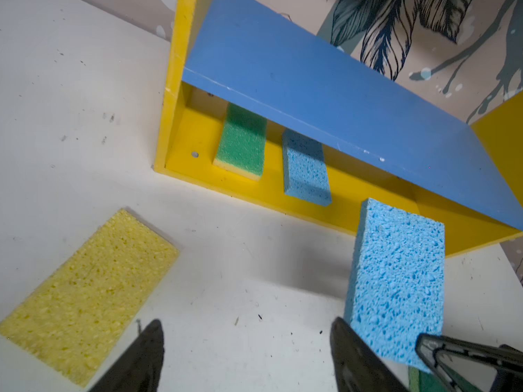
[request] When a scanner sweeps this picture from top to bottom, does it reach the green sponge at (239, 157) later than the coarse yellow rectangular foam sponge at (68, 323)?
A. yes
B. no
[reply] B
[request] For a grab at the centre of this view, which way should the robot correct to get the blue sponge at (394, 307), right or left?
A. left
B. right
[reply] B
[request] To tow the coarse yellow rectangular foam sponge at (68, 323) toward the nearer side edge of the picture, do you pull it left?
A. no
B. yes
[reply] B
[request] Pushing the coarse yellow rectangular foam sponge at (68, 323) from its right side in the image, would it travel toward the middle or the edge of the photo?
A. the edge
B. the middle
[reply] A
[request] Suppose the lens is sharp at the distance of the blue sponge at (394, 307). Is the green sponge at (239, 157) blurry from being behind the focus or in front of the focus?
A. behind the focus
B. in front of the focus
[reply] A
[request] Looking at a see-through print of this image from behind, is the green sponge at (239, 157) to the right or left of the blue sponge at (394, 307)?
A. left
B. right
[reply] B
